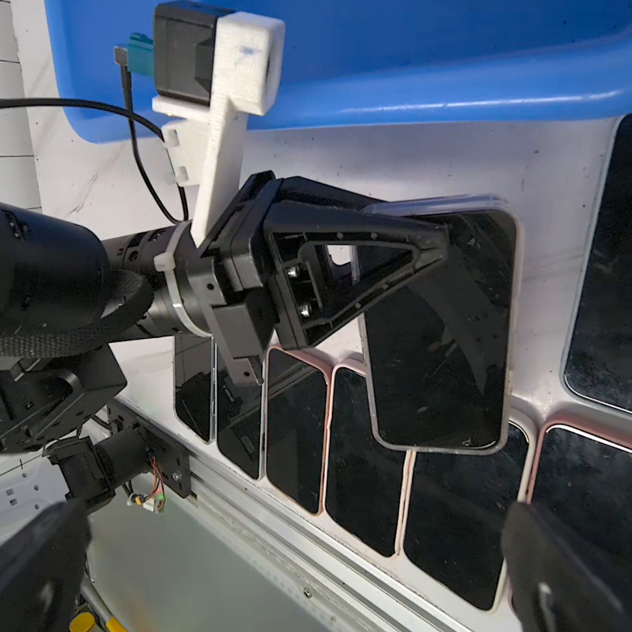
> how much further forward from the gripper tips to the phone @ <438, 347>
15.1 cm
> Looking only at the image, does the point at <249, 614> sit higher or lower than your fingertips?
lower
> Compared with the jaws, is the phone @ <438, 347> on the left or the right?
right
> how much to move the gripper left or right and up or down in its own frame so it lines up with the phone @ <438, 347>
right: 8.0 cm, down: 6.0 cm
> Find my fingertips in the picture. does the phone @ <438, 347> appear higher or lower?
higher
